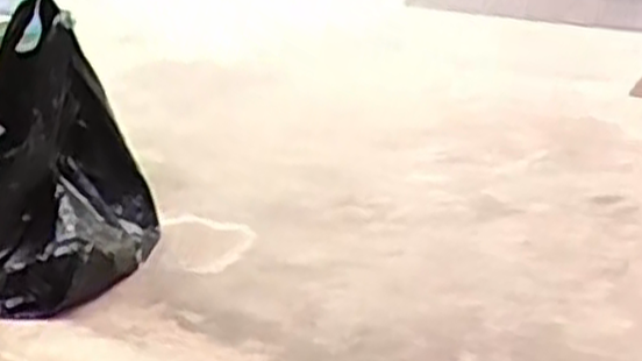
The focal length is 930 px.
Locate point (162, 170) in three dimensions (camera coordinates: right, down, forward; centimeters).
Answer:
(-39.0, -2.4, 228.4)

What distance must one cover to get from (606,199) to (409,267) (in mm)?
531

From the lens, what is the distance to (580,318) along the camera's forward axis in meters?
1.607

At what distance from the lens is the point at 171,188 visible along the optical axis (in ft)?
7.435

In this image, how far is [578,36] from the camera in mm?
2717

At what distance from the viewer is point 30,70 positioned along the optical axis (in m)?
1.854

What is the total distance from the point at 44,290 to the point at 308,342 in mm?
501

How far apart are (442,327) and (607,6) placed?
143.4 centimetres

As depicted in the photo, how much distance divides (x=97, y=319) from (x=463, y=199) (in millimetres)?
805

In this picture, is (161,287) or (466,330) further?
(161,287)

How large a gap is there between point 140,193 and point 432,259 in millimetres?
659

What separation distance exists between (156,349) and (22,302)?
0.300 metres

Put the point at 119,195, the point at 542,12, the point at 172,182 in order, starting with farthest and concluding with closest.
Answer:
the point at 542,12
the point at 172,182
the point at 119,195

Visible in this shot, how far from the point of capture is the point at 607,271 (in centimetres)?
171.0

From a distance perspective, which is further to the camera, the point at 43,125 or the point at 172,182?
the point at 172,182

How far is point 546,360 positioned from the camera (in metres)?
1.516

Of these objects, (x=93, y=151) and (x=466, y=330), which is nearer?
(x=466, y=330)

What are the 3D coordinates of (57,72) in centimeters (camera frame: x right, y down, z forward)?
(-51.3, -21.0, 180.7)

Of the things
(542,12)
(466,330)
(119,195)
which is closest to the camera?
(466,330)

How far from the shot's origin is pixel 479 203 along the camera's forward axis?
2003mm

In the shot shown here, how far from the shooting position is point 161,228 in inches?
80.85

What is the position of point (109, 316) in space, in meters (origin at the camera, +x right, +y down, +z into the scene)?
(-0.386, 0.248, 1.708)

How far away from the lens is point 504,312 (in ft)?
5.428
